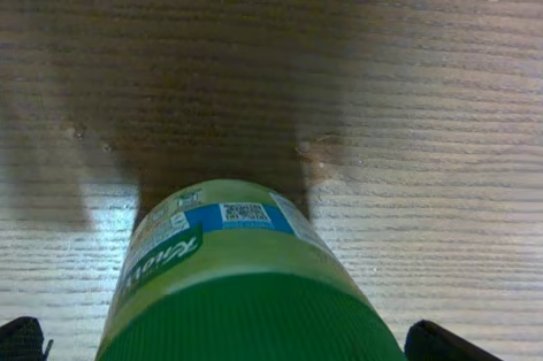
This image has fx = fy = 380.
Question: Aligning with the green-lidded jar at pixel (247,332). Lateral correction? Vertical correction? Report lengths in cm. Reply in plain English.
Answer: You point straight at the green-lidded jar at pixel (247,332) after moving 0 cm right and 3 cm up.

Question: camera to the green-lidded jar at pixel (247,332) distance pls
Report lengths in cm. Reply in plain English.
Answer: Relative to the camera, the green-lidded jar at pixel (247,332) sits at a depth of 6 cm.

